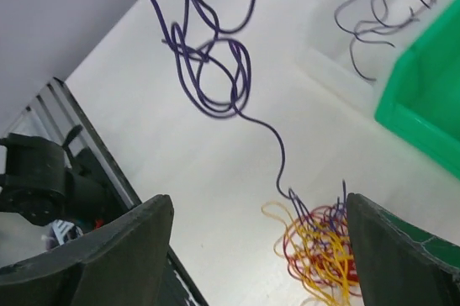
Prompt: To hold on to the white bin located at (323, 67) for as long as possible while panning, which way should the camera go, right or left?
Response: Right

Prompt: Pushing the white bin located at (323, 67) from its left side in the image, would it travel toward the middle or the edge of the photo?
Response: The edge

